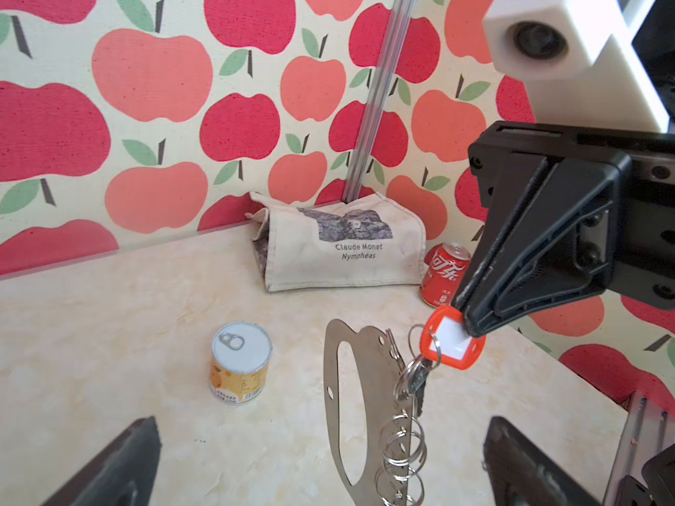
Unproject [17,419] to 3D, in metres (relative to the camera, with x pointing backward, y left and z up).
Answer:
(-0.371, 0.342, -0.165)

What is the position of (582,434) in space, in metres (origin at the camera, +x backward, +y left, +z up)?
(-0.571, -0.367, -0.253)

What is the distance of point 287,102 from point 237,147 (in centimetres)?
14.4

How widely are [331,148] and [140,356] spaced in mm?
635

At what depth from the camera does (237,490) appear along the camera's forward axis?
15.00 inches

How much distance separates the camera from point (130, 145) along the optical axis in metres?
0.568

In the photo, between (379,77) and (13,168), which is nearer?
(13,168)

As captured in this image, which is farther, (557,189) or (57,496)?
(557,189)

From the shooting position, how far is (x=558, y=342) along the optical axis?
755 millimetres

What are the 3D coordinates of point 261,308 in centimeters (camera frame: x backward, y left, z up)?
(-59.0, 12.8, -8.4)

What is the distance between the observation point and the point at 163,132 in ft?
1.954

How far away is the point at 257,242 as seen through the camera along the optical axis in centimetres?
70.7

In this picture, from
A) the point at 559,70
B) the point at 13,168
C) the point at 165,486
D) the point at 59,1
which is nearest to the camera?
the point at 559,70

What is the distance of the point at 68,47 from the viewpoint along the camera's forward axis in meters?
0.449

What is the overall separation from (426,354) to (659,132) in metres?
0.129

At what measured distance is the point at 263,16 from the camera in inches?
24.29

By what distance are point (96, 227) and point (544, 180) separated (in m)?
0.669

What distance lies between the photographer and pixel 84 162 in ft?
1.745

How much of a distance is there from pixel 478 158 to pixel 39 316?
56.8 centimetres

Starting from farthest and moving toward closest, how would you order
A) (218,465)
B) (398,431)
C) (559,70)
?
(218,465) → (398,431) → (559,70)

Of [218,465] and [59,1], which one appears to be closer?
[218,465]

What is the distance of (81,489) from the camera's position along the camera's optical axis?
6.9cm

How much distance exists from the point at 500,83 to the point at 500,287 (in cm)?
70.0
